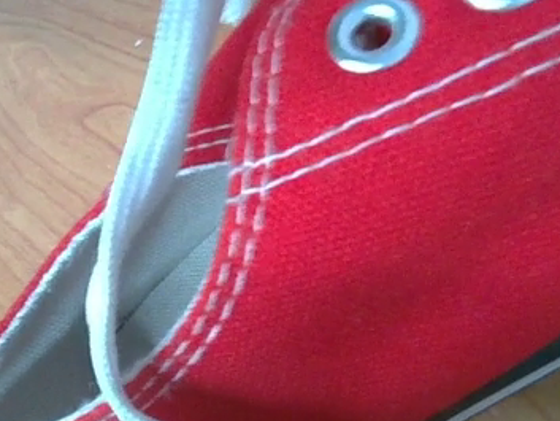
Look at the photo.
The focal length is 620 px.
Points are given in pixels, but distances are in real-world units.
The Euclidean distance from the spot at pixel (381, 402) to the spot at pixel (470, 200) measures 0.030 metres.
The scene depth at the spot at pixel (381, 402) is 0.083 metres.
Looking through the camera, the spot at pixel (470, 200) is about 0.071 metres away.
In this image, the depth of the spot at pixel (416, 220) is roughly 0.070 metres.
